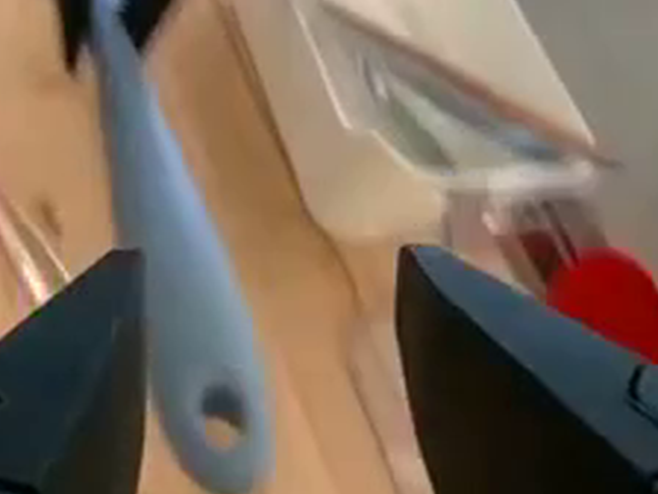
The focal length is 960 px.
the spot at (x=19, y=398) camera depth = 70 mm.
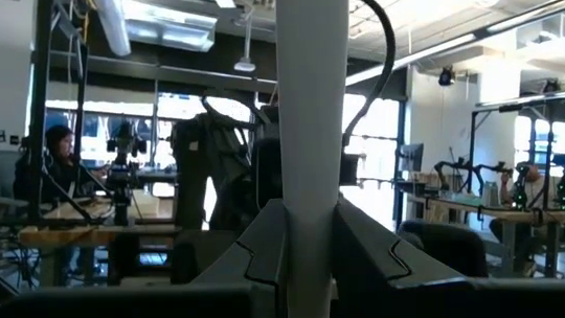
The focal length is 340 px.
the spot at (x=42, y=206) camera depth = 1615 mm.
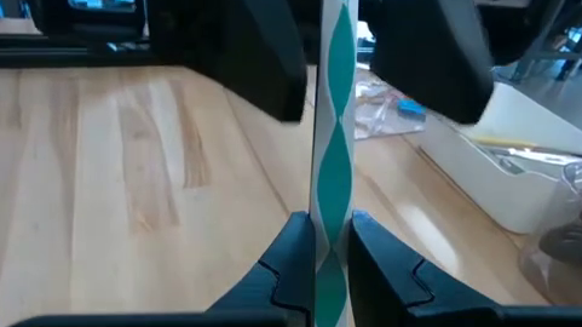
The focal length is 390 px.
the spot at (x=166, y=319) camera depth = 36 mm.
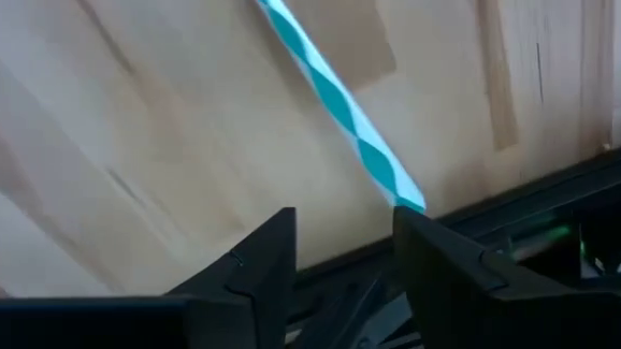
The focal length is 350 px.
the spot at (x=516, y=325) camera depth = 53 mm.
